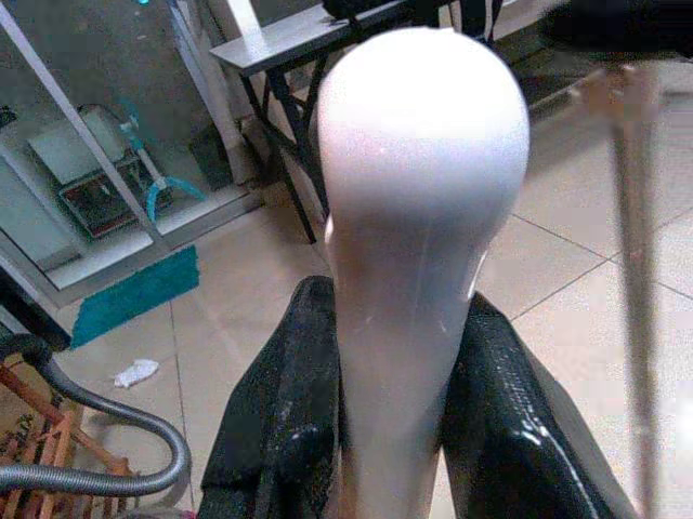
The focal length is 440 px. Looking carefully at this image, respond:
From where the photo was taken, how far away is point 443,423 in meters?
0.074

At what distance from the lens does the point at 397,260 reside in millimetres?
56

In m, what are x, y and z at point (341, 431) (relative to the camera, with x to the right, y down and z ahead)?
(-0.001, 0.029, 0.074)

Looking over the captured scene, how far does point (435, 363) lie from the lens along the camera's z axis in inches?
2.56

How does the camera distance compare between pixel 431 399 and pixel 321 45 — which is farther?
pixel 321 45

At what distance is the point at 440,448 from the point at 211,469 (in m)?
0.042

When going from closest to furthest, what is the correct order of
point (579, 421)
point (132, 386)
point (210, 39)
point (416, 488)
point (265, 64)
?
point (579, 421) → point (416, 488) → point (265, 64) → point (132, 386) → point (210, 39)

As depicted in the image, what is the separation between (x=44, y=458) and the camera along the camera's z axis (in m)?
0.746

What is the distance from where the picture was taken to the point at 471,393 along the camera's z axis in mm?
63

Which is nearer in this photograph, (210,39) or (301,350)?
(301,350)

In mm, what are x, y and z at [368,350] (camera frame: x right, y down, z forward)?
(3, 13, 64)

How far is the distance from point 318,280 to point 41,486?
31.77 inches

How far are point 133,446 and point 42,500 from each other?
0.302 m

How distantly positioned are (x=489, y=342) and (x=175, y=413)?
109.4 centimetres

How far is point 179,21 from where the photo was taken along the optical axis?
137.7cm

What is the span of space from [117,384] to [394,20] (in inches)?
42.35

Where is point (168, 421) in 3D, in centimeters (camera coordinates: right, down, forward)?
(-41.6, 36.9, 100.5)

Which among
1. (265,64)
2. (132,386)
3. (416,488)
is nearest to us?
(416,488)

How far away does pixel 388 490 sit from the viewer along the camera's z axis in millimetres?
82

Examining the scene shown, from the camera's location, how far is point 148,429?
1.001 meters

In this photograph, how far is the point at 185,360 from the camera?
44.81 inches

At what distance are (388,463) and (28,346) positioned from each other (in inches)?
36.38

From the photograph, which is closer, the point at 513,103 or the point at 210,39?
the point at 513,103
